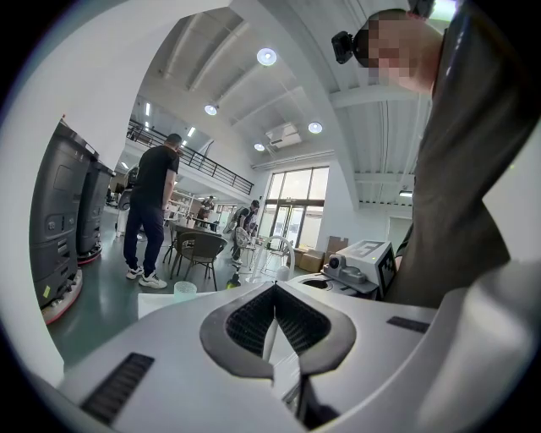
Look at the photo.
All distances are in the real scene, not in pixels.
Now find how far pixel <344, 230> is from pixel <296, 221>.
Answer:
215.3 centimetres
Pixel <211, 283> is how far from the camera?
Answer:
158.7 centimetres
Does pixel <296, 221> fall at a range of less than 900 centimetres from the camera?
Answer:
yes
